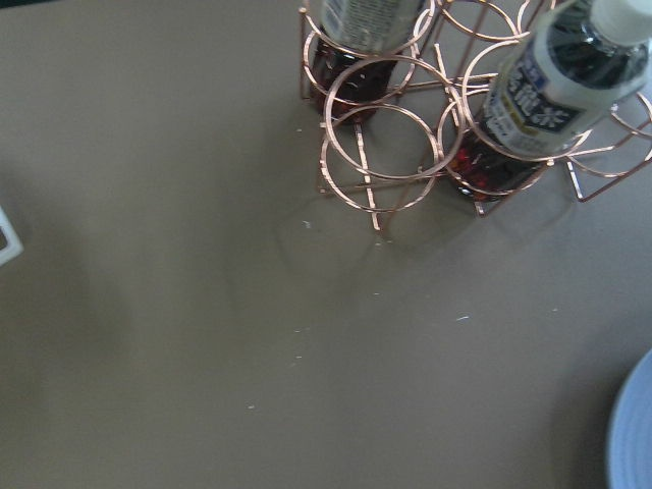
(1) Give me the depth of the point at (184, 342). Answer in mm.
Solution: ~359mm
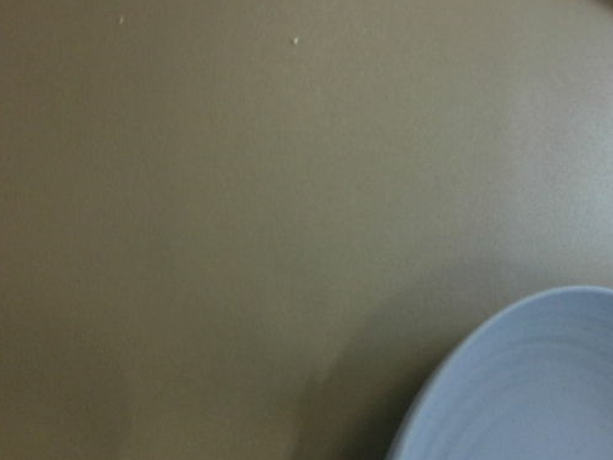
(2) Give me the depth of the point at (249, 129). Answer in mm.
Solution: ~211mm
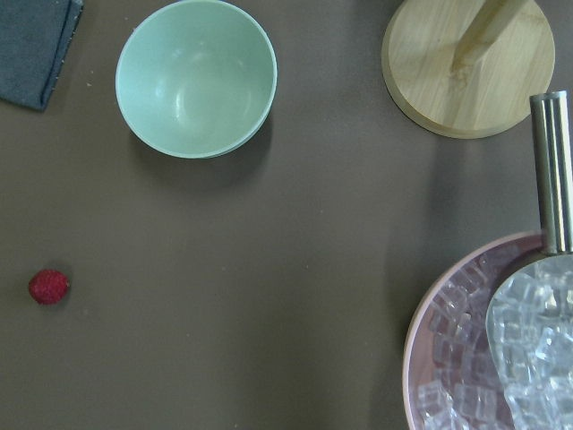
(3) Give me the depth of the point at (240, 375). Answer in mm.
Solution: ~369mm
